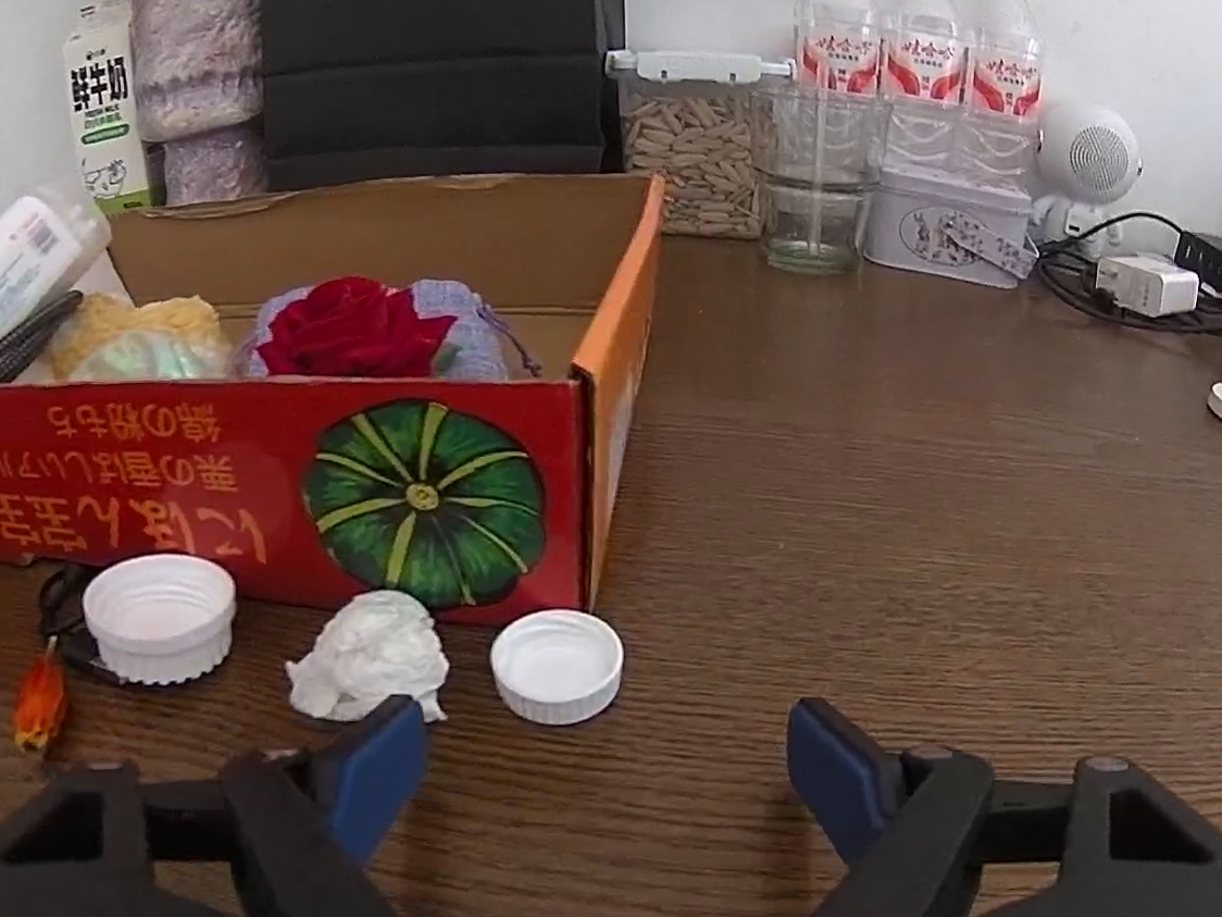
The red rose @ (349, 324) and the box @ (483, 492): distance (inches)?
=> Straight line: 3 inches.
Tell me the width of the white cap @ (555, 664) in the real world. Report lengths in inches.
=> About 1 inch across.
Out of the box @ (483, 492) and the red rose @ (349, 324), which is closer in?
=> Pretty sure it's the box.
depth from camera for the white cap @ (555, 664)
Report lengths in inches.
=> Somewhere near 7 inches.
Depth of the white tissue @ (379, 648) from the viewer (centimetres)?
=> 17 centimetres or so.
